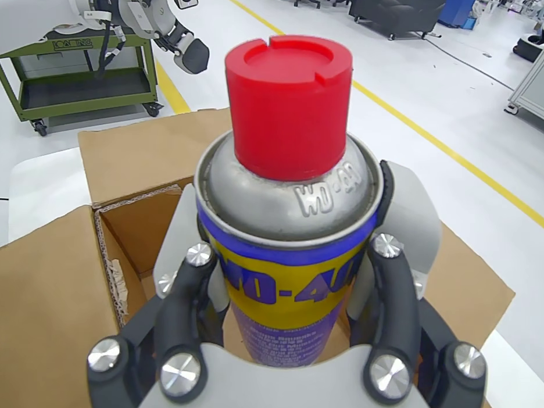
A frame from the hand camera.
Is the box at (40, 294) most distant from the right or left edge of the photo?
right
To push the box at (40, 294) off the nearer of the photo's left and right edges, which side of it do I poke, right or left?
right
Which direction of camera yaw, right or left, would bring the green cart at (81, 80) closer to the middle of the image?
left
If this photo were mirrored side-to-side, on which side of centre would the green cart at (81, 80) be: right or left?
right
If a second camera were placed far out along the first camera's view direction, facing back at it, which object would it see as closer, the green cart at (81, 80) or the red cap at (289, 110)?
the green cart
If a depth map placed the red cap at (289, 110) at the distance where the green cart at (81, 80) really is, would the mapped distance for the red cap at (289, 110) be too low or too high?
too high
